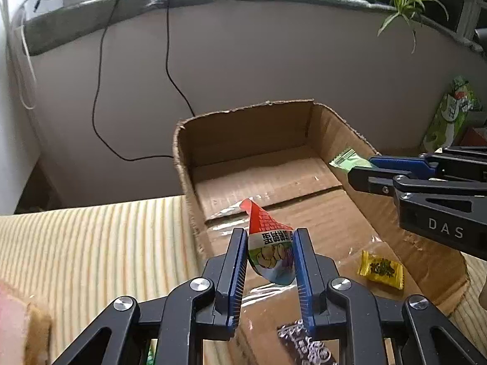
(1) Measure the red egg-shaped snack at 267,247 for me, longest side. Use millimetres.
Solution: 34
